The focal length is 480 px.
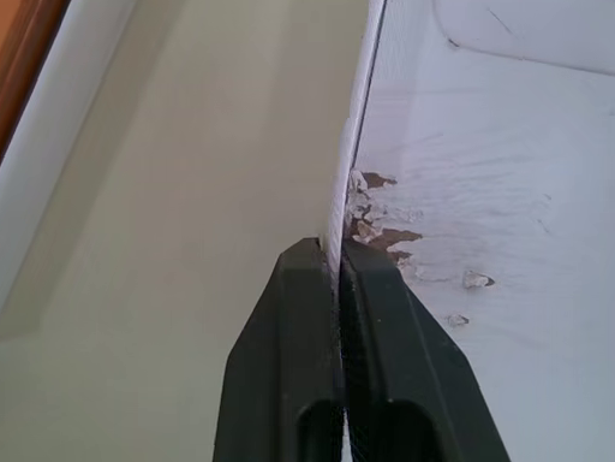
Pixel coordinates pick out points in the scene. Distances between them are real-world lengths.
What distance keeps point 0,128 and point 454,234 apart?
0.098 metres

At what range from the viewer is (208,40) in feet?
0.376

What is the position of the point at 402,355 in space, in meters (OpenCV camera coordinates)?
(0.013, 0.017, 0.065)

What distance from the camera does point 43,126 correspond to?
0.314 ft

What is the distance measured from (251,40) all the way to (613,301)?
0.105 metres

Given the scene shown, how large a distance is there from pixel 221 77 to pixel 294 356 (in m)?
0.077

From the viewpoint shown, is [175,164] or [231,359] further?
[175,164]

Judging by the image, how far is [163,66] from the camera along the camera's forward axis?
0.374 ft

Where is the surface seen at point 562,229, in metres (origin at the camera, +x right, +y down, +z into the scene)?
(0.058, 0.000, 0.111)

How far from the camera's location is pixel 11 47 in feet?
0.284

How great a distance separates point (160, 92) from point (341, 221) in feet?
0.181

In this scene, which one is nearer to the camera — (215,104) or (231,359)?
(231,359)

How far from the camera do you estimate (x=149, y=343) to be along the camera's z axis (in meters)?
0.112

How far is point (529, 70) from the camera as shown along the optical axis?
11.2 centimetres

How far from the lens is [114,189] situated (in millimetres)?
113

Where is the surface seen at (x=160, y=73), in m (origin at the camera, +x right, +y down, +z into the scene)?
(-0.036, -0.039, 0.114)

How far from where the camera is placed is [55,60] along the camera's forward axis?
0.091 metres

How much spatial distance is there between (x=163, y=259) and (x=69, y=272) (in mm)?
24

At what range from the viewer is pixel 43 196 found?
0.354 ft

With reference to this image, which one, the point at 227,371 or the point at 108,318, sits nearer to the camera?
the point at 227,371

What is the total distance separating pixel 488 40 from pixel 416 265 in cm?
5.6
